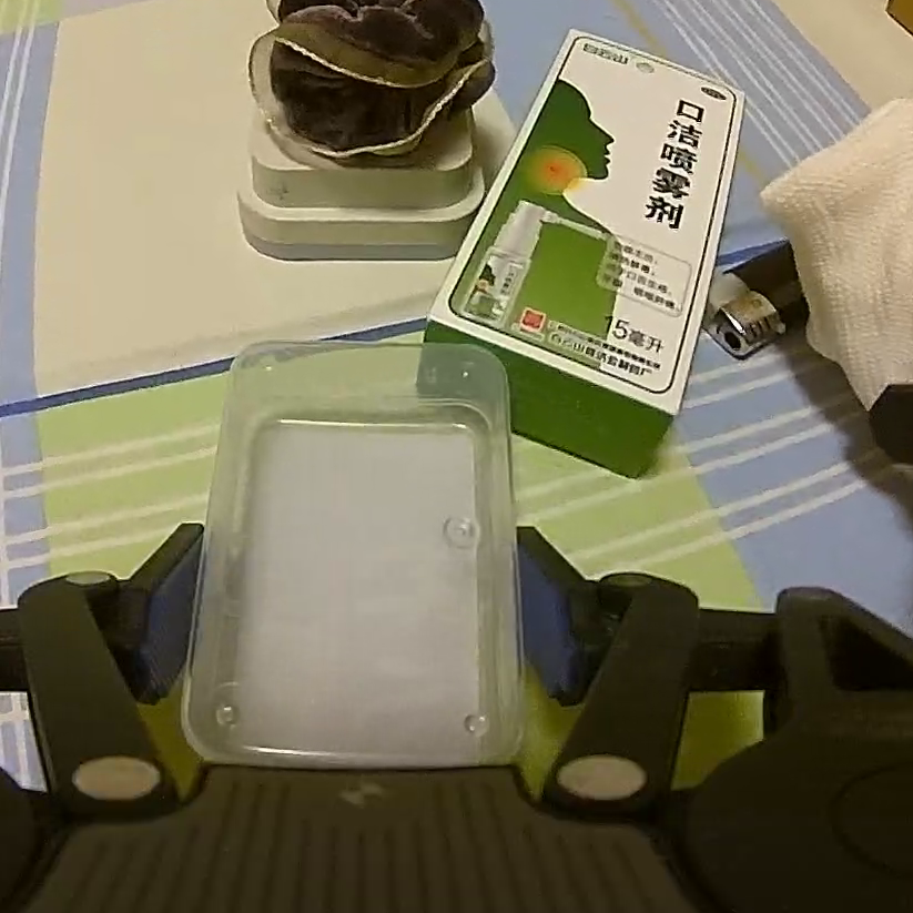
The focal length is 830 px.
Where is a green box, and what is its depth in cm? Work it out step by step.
Location: (588, 260)
Edges: (483, 203), (711, 294)
Size in pixels = sqrt((711 - 483)^2 + (294 - 203)^2) = 245 px
Physical size ≈ 5.5 cm
Depth = focal length * physical size / size in pixels = 830 * 5.5 / 245 = 18.6 cm
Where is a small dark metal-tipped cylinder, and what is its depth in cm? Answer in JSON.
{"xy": [760, 310], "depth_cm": 19.7}
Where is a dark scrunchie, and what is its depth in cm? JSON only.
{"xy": [372, 54], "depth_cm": 17.1}
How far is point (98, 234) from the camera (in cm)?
21.9
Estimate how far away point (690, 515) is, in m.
0.170
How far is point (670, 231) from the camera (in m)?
0.179
